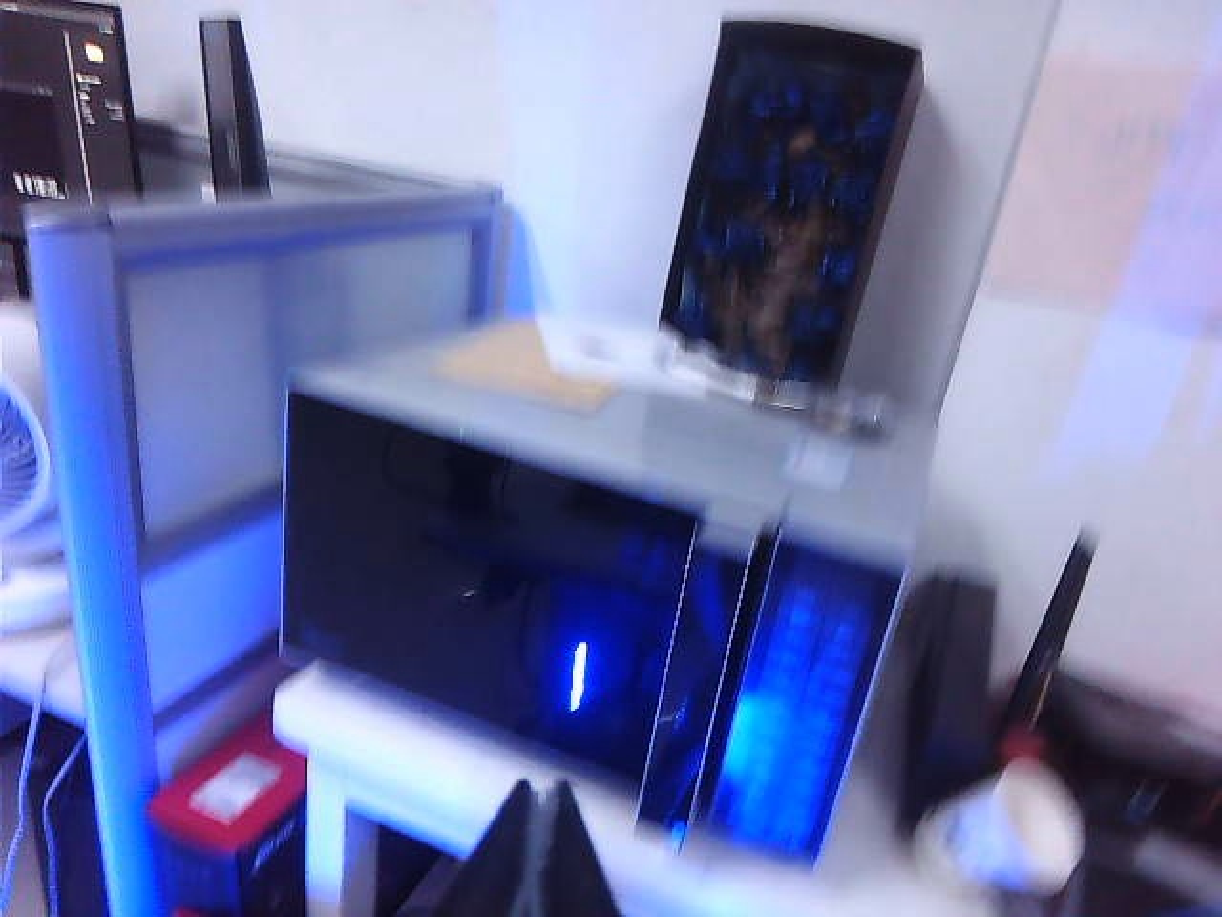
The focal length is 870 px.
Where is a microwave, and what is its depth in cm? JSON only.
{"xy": [652, 583], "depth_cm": 57.4}
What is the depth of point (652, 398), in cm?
72.8
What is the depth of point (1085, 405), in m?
0.829
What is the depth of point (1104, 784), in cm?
66.6
